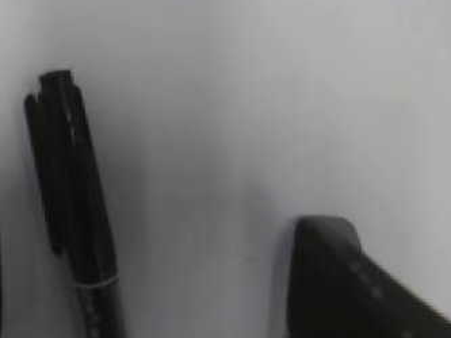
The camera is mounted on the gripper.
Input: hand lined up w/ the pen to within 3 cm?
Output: Yes.
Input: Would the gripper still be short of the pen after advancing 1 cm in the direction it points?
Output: Yes.
